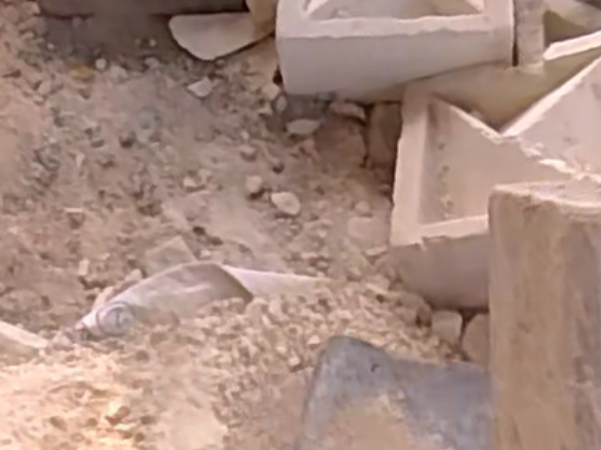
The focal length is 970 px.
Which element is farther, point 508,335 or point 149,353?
point 149,353

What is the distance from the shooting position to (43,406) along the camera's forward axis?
0.697 metres

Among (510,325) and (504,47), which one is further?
(504,47)

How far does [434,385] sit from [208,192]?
268 mm

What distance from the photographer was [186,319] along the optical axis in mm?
745

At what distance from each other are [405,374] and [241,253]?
0.597 feet

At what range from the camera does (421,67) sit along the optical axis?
2.753ft

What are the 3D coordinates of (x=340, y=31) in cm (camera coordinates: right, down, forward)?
(3.4, -16.5, 82.9)

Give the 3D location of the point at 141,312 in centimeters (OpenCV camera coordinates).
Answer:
(-12.3, 6.7, 74.8)

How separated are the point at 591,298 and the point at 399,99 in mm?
499

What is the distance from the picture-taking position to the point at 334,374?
0.693 meters

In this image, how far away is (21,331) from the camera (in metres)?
0.749

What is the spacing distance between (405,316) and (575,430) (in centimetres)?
35.4

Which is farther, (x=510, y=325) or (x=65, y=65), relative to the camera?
(x=65, y=65)

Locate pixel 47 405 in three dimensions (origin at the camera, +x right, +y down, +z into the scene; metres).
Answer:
(-0.183, 0.130, 0.699)

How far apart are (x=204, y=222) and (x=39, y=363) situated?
184 millimetres

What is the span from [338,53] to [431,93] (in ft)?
0.285

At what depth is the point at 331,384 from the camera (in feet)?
2.254

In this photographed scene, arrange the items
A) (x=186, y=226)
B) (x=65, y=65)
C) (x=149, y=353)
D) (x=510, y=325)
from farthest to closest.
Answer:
1. (x=65, y=65)
2. (x=186, y=226)
3. (x=149, y=353)
4. (x=510, y=325)

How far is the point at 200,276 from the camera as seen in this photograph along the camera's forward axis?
0.764 meters

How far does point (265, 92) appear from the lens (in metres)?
0.899

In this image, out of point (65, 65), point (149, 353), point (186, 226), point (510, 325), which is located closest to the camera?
point (510, 325)

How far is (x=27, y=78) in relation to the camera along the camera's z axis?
914 mm
